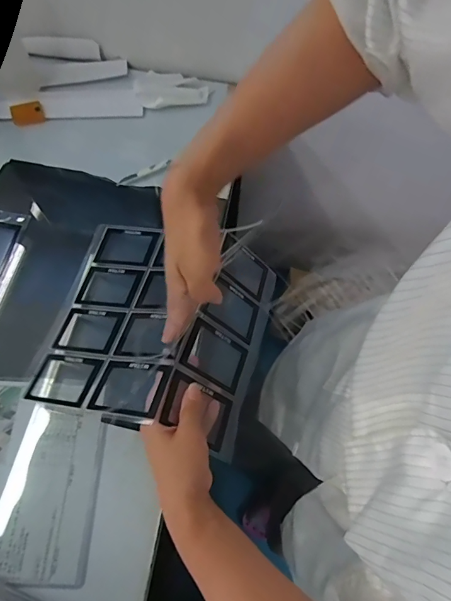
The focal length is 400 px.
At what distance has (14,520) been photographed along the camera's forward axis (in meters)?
0.453

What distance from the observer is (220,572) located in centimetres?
31.7

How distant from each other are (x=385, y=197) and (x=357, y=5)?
72.8 centimetres

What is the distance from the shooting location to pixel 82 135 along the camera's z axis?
3.017ft

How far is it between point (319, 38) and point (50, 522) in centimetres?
53.1

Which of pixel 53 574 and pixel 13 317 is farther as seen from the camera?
pixel 13 317

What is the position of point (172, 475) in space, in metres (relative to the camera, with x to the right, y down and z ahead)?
(-0.046, 0.154, 0.356)

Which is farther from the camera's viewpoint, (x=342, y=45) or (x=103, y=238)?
(x=103, y=238)

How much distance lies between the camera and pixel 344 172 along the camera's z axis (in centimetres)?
90.0

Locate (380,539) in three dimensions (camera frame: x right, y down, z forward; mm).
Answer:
(84, 130, 219)

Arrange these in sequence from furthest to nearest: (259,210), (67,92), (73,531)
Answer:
(259,210)
(67,92)
(73,531)

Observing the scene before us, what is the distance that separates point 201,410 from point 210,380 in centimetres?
4.5

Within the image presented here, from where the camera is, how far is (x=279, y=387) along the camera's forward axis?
23.90 inches

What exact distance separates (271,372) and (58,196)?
442mm

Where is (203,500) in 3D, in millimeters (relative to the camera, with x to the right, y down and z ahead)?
(-20, 179, 361)

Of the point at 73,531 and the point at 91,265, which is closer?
the point at 73,531

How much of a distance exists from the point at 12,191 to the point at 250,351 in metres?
0.459

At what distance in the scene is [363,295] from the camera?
934mm

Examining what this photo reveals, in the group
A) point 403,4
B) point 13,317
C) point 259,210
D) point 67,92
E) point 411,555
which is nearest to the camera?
point 411,555

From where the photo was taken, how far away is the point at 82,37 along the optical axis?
743 millimetres

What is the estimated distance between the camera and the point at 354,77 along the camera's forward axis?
29.4 centimetres

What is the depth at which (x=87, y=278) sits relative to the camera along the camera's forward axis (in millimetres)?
572

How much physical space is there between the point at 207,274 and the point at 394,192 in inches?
28.43
